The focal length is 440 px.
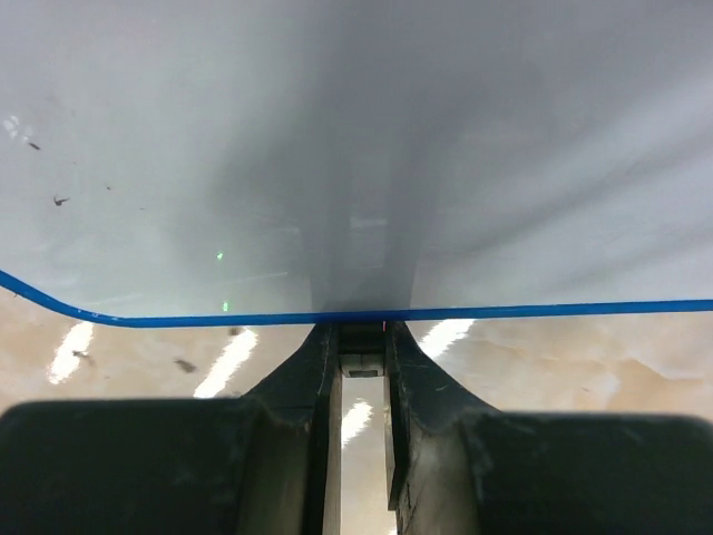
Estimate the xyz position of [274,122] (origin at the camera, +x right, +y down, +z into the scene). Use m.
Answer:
(-0.025, -0.042, 0.126)

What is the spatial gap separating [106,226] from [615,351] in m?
0.180

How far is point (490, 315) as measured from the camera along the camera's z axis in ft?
0.490

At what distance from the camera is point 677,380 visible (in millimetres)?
153

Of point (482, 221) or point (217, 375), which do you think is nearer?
point (482, 221)

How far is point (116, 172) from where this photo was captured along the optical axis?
13.6 centimetres

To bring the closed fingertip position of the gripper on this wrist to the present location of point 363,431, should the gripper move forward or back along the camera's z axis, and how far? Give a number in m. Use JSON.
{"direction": "forward", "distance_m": 0.029}

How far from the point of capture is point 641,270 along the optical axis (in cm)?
13.8

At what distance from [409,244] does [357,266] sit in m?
0.019

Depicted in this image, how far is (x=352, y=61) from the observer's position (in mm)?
118

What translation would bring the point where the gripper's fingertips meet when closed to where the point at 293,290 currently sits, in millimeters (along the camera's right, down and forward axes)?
(-25, -12, 1)

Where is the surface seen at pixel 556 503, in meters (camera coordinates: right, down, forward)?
(0.015, 0.018, 0.032)

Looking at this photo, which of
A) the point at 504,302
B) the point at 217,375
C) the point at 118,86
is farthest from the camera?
the point at 217,375

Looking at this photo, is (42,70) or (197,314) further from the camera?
(197,314)

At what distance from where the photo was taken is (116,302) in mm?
161

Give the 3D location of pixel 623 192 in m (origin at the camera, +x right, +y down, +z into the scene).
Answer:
(0.077, -0.022, 0.127)

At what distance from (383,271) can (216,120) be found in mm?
69

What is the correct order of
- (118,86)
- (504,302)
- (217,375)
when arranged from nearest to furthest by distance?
1. (118,86)
2. (504,302)
3. (217,375)

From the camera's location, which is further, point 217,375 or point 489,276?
point 217,375

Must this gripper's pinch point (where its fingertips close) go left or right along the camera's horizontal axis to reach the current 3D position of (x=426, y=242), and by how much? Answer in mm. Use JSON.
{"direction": "right", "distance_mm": 19}

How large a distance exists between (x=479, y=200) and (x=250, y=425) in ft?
0.354

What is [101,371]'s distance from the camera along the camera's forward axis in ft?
0.582

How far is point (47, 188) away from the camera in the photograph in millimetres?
140

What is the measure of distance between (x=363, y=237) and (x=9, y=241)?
125 mm

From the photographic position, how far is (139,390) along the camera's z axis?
180 millimetres

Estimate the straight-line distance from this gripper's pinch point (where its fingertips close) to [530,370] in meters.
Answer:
0.063
